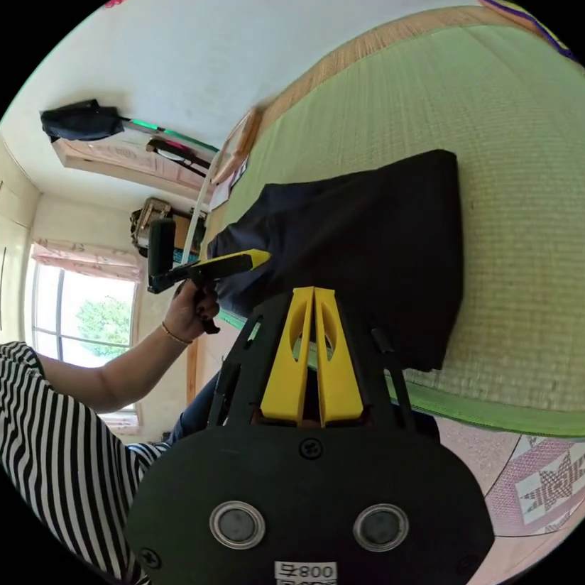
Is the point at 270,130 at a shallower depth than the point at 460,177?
No.
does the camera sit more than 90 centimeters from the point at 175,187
Yes.
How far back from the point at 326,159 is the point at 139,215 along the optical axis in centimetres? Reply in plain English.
Approximately 174.0 centimeters.
